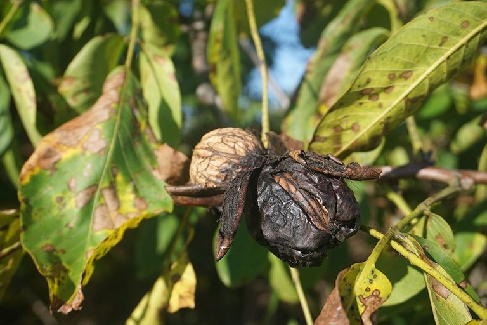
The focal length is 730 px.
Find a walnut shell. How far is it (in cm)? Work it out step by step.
Pixel: (223, 156)
Edges: (189, 175), (257, 138)
Size in the image = sqrt((257 - 189)**2 + (175 - 138)**2) = 77 px
Actual size ~ 2.9 cm
Distance = focal length * actual size / size in the image = 730 * 2.9 / 77 = 27.5 cm
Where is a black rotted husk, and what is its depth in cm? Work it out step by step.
Pixel: (300, 212)
Edges: (250, 186), (354, 233)
Size in the image = sqrt((354 - 250)**2 + (233 - 186)**2) = 114 px
Actual size ~ 3.9 cm
Distance = focal length * actual size / size in the image = 730 * 3.9 / 114 = 25.0 cm
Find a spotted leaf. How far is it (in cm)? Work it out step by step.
Pixel: (91, 188)
Edges: (51, 308), (137, 83)
Size in the image = sqrt((137 - 51)**2 + (308 - 83)**2) = 241 px
Actual size ~ 9.7 cm
Distance = focal length * actual size / size in the image = 730 * 9.7 / 241 = 29.4 cm
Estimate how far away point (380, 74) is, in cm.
29.0
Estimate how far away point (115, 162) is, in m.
0.303
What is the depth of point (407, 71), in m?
0.293
